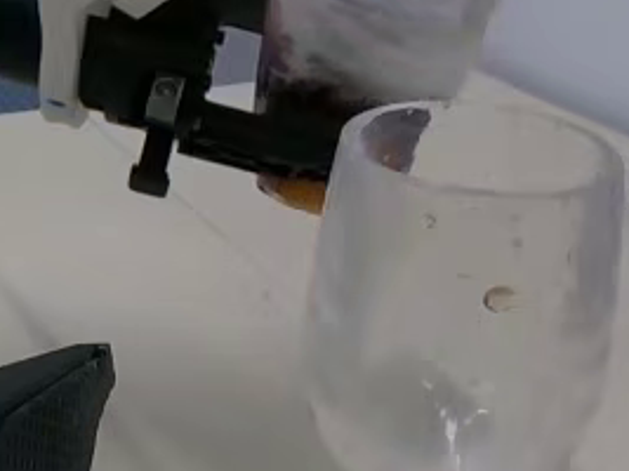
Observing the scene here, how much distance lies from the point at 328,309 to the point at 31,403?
0.130 meters

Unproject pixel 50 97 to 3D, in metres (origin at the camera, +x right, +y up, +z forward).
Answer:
(-0.081, 0.042, 0.293)

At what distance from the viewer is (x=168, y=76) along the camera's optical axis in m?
0.284

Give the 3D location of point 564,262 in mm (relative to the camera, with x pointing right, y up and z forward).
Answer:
(49, -5, 183)

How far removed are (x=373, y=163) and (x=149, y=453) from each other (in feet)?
0.718

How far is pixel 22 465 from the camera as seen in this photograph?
2.99 inches

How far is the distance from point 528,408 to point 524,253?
0.118 feet

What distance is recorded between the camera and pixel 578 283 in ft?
0.617

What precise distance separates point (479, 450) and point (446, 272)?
4.2 cm

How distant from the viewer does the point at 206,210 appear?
57.4 cm

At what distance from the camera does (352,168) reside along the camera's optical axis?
0.640 feet

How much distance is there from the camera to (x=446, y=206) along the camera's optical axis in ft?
0.588

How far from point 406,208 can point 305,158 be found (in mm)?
109

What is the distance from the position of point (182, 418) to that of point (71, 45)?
172mm

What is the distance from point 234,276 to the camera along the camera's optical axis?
0.502 m

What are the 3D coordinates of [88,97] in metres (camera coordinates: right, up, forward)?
(-0.069, 0.042, 0.292)

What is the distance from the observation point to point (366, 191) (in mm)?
190

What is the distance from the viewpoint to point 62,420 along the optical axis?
0.285 feet
